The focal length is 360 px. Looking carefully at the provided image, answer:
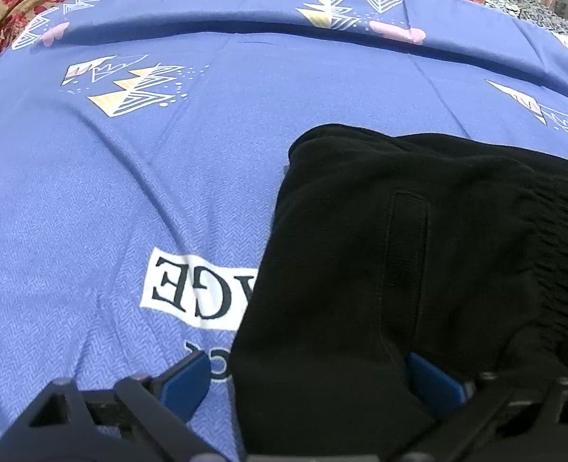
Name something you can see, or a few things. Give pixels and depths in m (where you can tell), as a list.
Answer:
- blue printed bedsheet (113, 185): 0.206 m
- gathered elastic waistband (561, 252)

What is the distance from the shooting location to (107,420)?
0.252ft

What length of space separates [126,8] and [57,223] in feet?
1.62

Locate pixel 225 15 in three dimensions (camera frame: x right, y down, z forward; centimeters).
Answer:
(-9.1, -32.0, 45.2)

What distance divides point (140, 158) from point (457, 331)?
208mm

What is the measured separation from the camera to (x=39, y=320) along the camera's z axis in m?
0.14

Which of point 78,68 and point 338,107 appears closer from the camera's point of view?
point 338,107

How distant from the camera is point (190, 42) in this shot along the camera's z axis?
0.43m

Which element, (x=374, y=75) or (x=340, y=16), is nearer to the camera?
(x=374, y=75)

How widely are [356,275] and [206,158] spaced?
13.9 cm

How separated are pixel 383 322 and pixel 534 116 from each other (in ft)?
1.31

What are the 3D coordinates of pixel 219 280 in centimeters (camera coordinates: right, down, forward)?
(-3.0, 2.3, 16.2)

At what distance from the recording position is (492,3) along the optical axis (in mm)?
505

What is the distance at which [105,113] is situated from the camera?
0.27m

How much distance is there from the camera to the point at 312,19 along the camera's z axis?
0.45 meters

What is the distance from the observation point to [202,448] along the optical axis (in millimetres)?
60

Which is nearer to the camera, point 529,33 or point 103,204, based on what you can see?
point 103,204

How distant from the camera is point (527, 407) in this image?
6.7 cm
